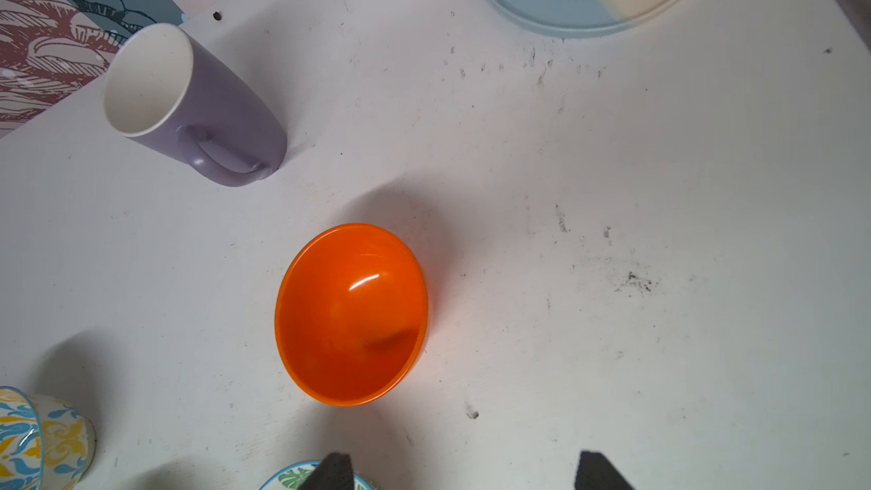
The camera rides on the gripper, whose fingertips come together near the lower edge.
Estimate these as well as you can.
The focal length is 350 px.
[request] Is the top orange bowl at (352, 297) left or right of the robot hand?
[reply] left
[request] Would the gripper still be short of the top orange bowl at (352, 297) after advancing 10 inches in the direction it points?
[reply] no
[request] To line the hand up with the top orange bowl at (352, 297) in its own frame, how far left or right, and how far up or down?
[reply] left by 3.5 inches / down by 2.1 inches
